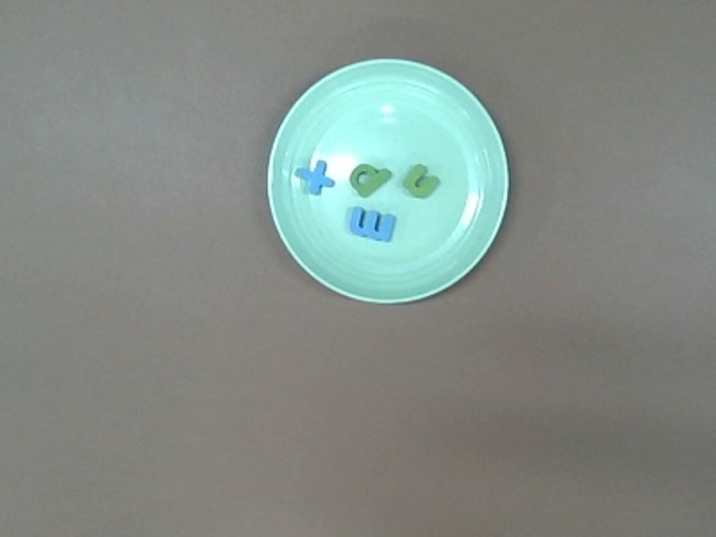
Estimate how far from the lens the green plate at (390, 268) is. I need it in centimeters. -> 60.4
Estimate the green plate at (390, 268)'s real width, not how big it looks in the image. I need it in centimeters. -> 20.1
